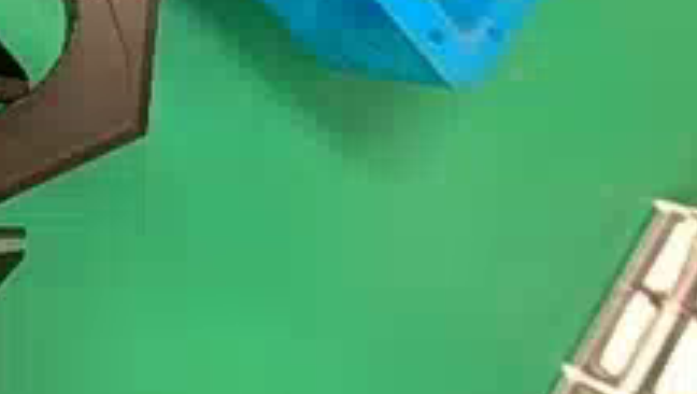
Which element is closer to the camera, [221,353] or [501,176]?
[221,353]

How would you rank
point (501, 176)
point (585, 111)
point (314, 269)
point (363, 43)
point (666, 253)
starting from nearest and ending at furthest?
point (363, 43), point (314, 269), point (501, 176), point (585, 111), point (666, 253)

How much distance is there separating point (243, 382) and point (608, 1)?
36.6cm

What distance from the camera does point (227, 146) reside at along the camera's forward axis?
1.187 ft

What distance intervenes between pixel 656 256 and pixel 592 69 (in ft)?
0.55

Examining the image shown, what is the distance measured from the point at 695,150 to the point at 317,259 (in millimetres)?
387

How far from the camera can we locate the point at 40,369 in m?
0.33

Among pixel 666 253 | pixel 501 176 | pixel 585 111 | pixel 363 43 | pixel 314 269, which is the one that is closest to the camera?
pixel 363 43

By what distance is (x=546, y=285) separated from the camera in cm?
54.3

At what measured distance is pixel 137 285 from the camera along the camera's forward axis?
1.149ft

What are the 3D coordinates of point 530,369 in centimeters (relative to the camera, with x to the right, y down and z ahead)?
(14.0, 13.3, 55.6)

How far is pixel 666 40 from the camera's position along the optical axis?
0.56 metres

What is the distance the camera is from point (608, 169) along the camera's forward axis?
553 millimetres

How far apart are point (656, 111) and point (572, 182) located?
0.11 meters

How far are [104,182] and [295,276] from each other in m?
0.13

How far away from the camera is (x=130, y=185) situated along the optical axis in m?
0.34

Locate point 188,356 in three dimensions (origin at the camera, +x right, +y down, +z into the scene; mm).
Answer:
(-87, 86, 377)

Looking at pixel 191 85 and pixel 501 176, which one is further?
pixel 501 176

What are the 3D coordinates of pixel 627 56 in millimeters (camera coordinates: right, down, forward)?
(210, -107, 536)

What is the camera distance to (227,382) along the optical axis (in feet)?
1.30

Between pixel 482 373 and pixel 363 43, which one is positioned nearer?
pixel 363 43

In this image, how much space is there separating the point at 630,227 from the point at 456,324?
19.5cm

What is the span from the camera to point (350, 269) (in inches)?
16.83
